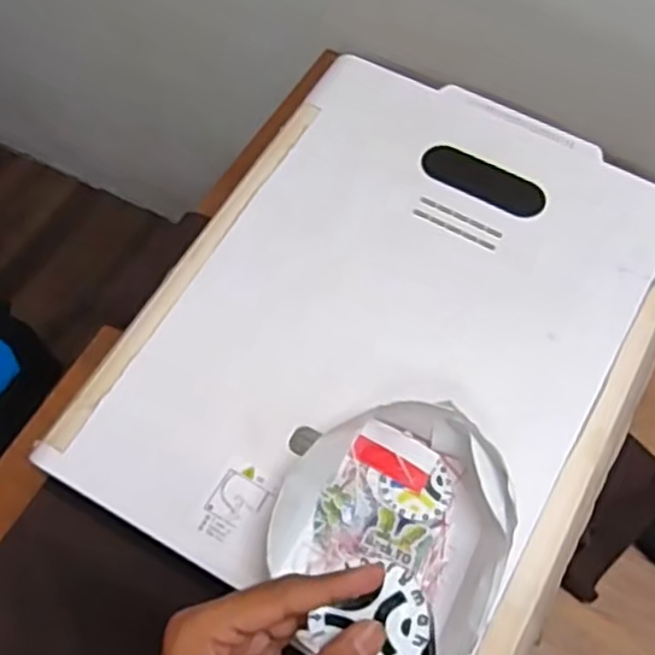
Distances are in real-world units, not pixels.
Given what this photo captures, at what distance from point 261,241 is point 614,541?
0.443 m

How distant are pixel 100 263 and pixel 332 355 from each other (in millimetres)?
1449

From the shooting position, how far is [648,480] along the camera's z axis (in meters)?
0.770

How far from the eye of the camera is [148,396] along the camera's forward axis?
63.5 centimetres

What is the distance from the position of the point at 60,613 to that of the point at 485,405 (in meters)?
0.427

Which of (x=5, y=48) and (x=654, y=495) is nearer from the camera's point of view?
(x=654, y=495)

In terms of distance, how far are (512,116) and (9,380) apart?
735 mm

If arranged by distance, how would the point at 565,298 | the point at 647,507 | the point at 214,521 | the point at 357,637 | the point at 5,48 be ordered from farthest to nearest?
1. the point at 5,48
2. the point at 647,507
3. the point at 565,298
4. the point at 214,521
5. the point at 357,637

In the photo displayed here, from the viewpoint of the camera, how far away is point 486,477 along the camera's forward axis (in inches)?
21.73

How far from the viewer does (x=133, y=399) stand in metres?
0.635

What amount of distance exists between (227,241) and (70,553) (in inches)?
12.50

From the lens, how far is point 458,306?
67.0 centimetres

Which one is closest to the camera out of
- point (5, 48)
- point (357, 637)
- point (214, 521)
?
point (357, 637)

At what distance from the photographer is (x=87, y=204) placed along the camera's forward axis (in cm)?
198.1

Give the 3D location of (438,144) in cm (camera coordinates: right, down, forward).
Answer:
(10.8, -17.9, 74.6)

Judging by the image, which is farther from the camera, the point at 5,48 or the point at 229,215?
the point at 5,48

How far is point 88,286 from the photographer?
194.5 centimetres

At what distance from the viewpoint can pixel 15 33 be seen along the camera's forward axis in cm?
197.2

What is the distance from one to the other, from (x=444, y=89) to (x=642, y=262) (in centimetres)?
26.5

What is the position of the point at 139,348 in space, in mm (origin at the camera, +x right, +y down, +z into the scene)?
(-159, 17, 657)

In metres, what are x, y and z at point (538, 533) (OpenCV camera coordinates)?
(0.161, 0.157, 0.583)

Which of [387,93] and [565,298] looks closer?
[565,298]

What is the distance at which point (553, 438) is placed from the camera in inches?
24.05
